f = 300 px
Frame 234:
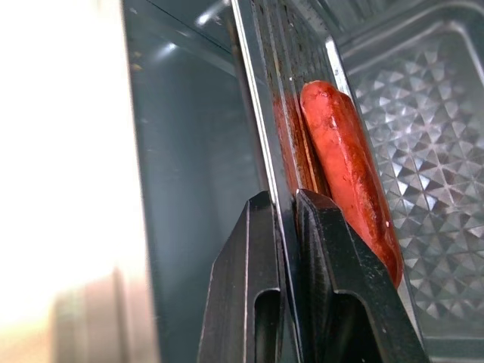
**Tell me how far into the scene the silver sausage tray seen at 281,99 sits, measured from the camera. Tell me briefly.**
Somewhere near 11.6 centimetres.

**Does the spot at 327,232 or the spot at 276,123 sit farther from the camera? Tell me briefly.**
The spot at 276,123 is the more distant one.

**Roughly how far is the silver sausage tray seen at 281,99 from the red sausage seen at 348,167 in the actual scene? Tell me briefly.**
About 3.7 centimetres.

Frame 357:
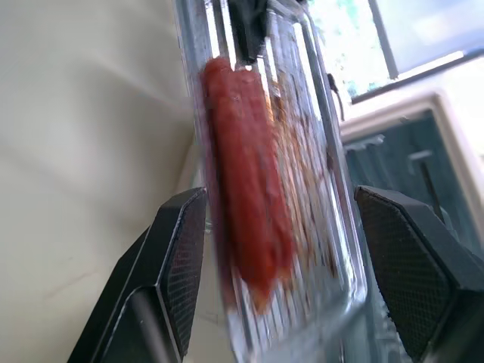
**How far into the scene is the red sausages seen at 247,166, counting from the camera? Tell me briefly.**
Approximately 10.9 centimetres.

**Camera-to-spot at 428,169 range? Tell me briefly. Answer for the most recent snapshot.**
It's 33.7 centimetres away.

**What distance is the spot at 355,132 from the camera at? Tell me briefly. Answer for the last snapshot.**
Depth: 34.2 centimetres.

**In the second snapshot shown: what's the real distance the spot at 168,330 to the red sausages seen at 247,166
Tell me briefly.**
About 6.1 centimetres, straight-line.

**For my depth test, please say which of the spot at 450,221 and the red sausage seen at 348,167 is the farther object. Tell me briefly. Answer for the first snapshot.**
The spot at 450,221 is further.

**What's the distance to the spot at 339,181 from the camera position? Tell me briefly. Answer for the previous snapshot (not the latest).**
Roughly 11.5 centimetres from the viewpoint.

